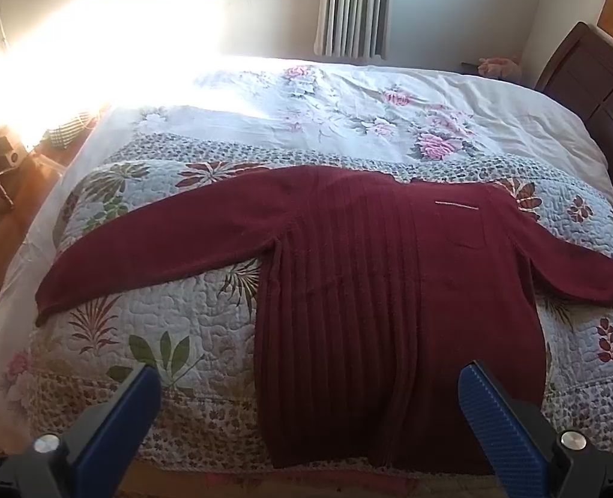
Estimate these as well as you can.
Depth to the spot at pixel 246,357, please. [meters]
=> Roughly 0.488 m
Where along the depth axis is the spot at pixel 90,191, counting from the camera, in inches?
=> Roughly 24.3 in
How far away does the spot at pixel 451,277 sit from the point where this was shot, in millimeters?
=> Roughly 524 mm
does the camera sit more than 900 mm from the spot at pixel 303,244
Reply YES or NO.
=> NO
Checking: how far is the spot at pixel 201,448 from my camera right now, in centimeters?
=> Roughly 49.4 cm
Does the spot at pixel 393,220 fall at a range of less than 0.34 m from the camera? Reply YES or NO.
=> NO
